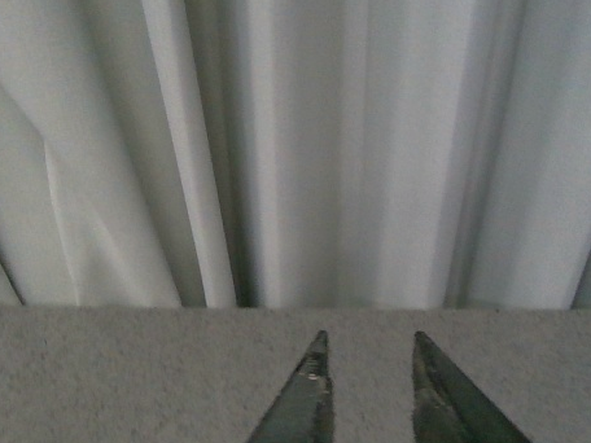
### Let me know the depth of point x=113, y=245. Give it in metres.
0.464 m.

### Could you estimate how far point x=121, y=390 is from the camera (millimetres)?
419 mm.

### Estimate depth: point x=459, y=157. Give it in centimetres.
41.9 cm.

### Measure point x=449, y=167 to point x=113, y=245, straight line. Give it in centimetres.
29.8 cm.

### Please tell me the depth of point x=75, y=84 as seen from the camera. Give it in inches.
14.6 in.

